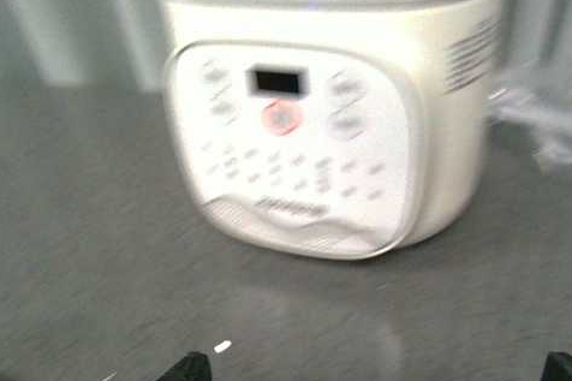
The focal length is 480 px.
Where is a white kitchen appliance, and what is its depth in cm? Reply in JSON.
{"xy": [329, 87], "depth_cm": 22.3}
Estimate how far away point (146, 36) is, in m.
0.53
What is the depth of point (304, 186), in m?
0.27
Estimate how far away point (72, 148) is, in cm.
47.8
